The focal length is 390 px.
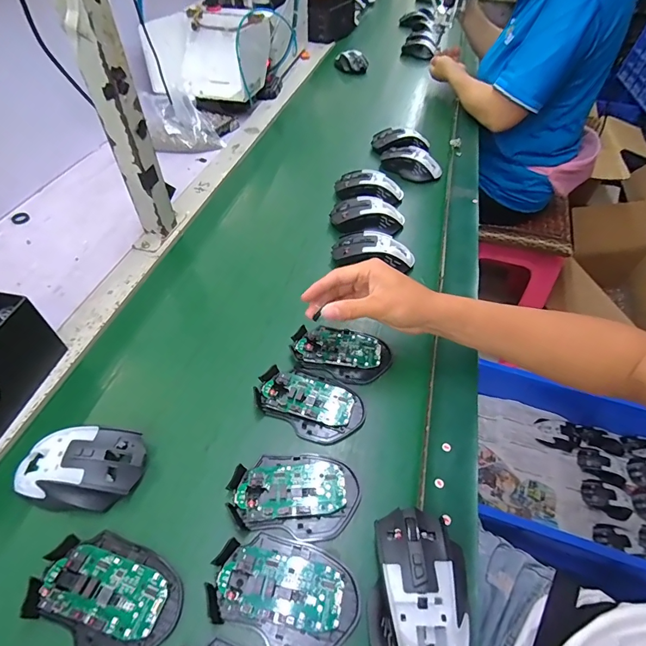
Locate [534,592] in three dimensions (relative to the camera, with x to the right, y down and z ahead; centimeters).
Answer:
(23.6, 30.2, 44.0)

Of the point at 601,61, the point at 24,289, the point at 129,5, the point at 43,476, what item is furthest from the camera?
the point at 129,5

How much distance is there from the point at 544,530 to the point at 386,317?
25.78 inches

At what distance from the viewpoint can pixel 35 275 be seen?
552 millimetres

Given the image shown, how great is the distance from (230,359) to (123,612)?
37.8 centimetres

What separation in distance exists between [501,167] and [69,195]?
90.5 cm

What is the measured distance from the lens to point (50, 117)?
0.686m

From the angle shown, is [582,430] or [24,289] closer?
[24,289]

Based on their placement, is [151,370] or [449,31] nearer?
[151,370]

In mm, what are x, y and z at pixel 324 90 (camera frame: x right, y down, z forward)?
(4, -660, 1116)

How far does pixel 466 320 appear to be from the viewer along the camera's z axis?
408 millimetres

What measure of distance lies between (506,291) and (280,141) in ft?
3.251

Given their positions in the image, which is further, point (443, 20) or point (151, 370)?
point (443, 20)

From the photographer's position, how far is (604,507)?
0.881 m

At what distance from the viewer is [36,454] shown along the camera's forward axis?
373mm

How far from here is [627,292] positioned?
134.5cm

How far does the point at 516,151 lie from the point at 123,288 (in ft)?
2.864

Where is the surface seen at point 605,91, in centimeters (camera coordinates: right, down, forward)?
(134.1, -109.9, 186.6)

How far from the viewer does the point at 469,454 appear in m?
0.386

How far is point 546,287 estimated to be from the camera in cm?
118.3

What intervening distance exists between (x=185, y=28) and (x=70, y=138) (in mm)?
444

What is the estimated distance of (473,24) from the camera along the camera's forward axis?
0.984m

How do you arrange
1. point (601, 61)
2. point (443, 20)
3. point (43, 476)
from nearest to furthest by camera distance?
1. point (43, 476)
2. point (601, 61)
3. point (443, 20)
